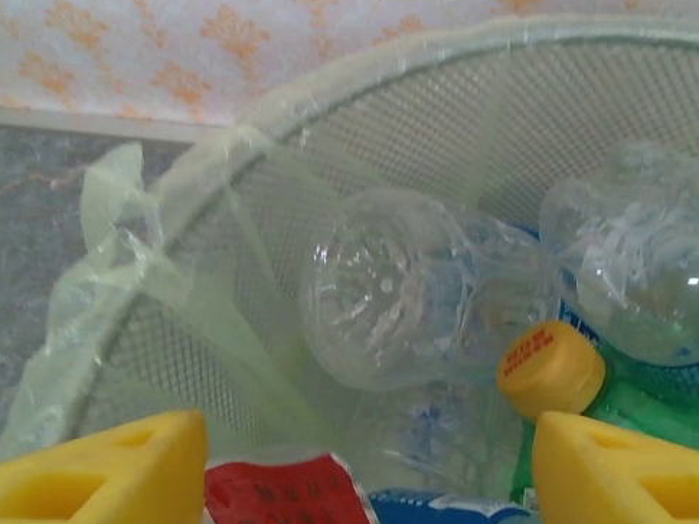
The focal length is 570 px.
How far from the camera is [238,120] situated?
0.492ft

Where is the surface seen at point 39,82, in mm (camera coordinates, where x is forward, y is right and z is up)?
(552, -305, 177)

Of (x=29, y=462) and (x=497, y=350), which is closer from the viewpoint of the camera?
(x=29, y=462)

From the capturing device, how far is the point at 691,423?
163 millimetres

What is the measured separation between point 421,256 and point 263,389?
0.248 feet

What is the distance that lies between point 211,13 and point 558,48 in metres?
0.340

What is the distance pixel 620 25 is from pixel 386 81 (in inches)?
2.79

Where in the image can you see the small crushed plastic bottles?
(394,291)

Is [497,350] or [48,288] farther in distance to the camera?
[48,288]

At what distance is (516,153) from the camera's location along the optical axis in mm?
196

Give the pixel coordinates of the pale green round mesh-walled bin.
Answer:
(479, 38)

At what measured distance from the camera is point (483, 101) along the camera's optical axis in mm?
174

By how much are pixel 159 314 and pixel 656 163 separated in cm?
15.2

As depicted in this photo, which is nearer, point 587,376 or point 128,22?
point 587,376

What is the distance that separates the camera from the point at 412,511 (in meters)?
0.148

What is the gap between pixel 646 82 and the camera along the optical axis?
0.166m

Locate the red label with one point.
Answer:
(286, 521)

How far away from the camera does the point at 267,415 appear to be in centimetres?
21.0

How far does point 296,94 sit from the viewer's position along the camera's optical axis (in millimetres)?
155

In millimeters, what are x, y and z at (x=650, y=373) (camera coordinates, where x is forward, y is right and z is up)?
(173, 93, -35)
